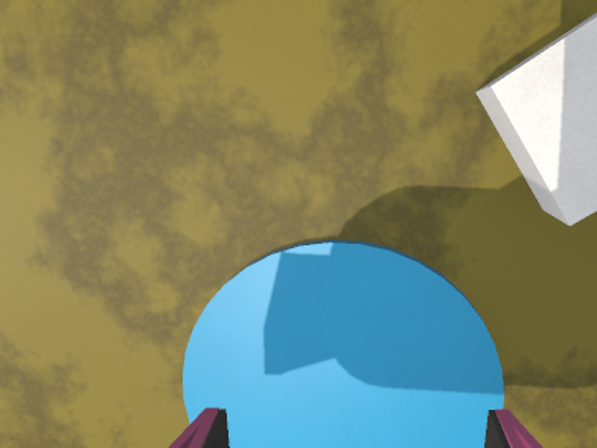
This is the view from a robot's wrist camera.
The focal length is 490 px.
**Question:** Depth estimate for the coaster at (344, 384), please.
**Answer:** 14.7 cm.

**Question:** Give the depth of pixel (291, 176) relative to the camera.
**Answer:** 14.2 cm.

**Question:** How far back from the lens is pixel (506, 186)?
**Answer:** 13.0 cm.

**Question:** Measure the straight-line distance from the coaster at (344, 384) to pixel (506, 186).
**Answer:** 7.6 cm.

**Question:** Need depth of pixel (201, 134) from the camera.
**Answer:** 14.4 cm.

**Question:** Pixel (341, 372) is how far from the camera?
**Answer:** 14.6 cm.

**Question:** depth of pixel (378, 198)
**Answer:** 13.8 cm.

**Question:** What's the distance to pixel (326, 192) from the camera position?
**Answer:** 14.0 cm.

